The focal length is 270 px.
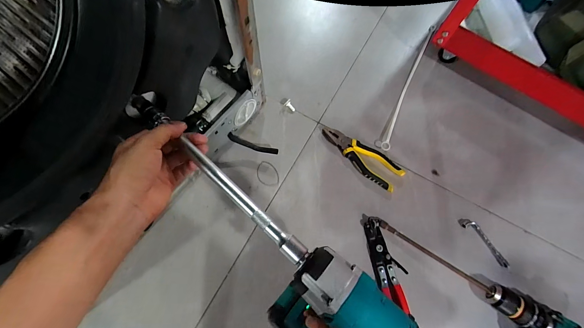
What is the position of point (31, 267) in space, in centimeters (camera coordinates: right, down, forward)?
(-20.4, 8.1, 21.7)

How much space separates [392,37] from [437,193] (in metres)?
0.372

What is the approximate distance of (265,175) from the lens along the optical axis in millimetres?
569

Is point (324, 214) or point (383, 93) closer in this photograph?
point (324, 214)

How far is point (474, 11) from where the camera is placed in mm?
570

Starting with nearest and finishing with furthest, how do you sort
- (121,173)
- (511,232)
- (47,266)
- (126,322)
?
(47,266) → (121,173) → (126,322) → (511,232)

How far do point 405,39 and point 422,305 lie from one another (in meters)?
0.564

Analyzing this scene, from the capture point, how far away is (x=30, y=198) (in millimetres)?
248

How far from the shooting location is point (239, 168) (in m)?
0.572

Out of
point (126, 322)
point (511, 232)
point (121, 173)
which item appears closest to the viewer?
point (121, 173)

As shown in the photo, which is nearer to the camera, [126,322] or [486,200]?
[126,322]

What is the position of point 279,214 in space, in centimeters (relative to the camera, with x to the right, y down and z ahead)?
(-2.5, 10.1, 54.4)

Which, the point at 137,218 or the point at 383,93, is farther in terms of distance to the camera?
the point at 383,93

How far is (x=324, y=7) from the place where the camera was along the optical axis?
2.191 feet

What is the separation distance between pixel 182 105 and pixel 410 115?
1.530ft

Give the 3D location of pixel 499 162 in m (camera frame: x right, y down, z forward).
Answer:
(0.441, -0.004, 0.568)

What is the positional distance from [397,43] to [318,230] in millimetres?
465

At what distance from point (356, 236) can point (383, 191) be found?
10.5cm

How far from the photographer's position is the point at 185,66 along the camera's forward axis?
346 millimetres

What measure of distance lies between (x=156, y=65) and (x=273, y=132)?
12.01 inches

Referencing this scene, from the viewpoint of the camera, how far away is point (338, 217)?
54.5cm

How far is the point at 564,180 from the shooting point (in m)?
0.568

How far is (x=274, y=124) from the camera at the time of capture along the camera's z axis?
0.597 m
